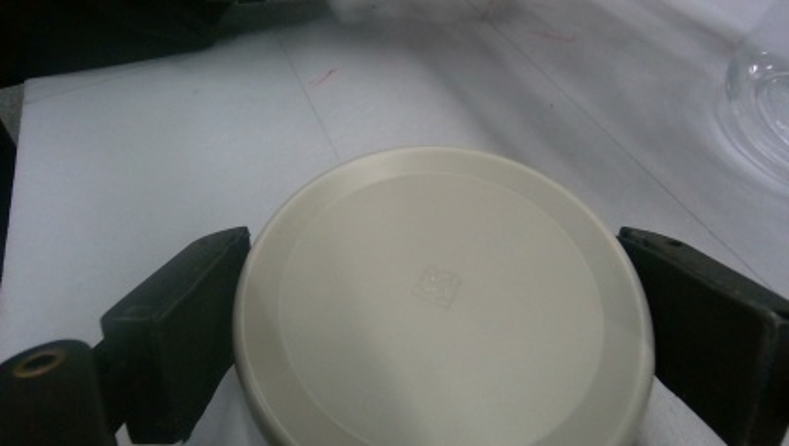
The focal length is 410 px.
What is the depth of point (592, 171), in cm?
13.6
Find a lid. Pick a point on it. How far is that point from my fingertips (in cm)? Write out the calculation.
Where the fingertips would meet: at (425, 246), depth ≈ 11.2 cm
Lid: at (438, 298), depth ≈ 7.6 cm
Forward = object depth - fingertip depth = 7.6 - 11.2 = -3.6 cm
Right of the fingertips ≈ -0.1 cm
Down from the fingertips ≈ 0.8 cm
Distance = √(forward² + right² + down²) = √((-3.6)² + (-0.1)² + 0.8²) = 3.7 cm
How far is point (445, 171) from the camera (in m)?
0.090
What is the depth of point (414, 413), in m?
0.065
